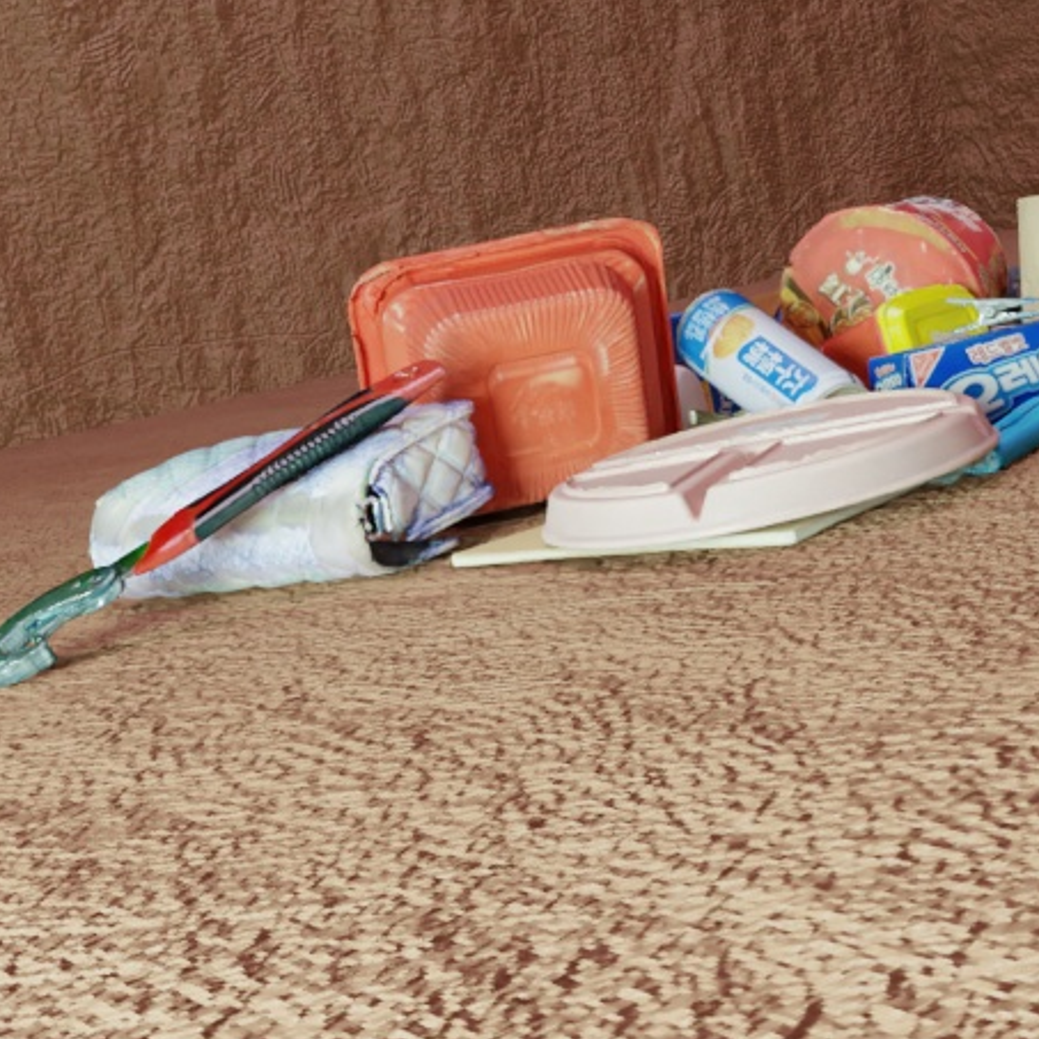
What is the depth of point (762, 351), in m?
1.452
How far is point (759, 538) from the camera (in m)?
1.043
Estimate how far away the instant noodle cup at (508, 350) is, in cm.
119.9
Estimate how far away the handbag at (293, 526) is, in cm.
112.5
